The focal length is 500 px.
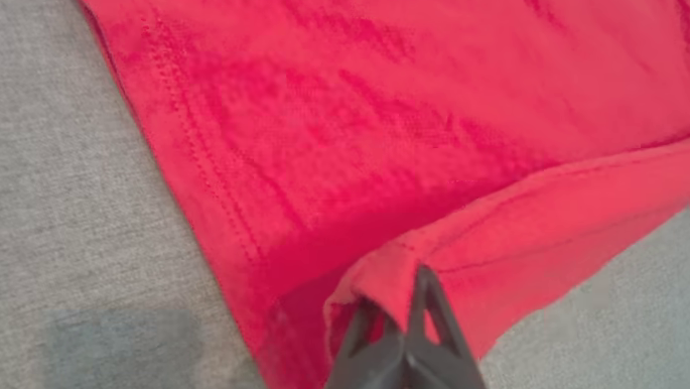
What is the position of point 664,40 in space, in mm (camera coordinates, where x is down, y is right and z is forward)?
(-95, 196, 285)

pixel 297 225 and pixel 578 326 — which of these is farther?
pixel 578 326

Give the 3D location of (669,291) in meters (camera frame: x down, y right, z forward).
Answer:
(0.056, 0.184, 0.261)

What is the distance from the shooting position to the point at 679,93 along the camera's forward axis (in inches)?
11.12

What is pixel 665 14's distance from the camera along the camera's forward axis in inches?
11.57

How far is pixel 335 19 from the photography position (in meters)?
0.196

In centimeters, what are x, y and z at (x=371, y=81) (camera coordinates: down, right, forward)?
(-4.4, 1.1, 19.7)

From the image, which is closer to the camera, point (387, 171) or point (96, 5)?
point (96, 5)

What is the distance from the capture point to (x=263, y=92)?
17.7 cm

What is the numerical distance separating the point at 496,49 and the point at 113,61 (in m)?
0.155

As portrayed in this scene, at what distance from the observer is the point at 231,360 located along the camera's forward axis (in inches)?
6.41

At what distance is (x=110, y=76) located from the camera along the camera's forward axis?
0.548 feet

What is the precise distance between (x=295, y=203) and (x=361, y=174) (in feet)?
0.091

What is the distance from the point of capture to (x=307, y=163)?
0.590 feet

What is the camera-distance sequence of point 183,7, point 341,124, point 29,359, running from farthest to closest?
point 341,124
point 183,7
point 29,359

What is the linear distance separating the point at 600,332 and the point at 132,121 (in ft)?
0.736

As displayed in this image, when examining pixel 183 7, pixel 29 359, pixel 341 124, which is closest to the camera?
pixel 29 359

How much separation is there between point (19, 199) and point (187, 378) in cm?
7.0

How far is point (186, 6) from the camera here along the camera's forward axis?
0.552 ft

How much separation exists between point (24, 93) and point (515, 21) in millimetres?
199

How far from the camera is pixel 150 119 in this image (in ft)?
0.527

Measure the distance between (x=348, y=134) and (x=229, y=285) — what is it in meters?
0.068

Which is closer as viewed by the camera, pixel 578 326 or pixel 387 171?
pixel 387 171
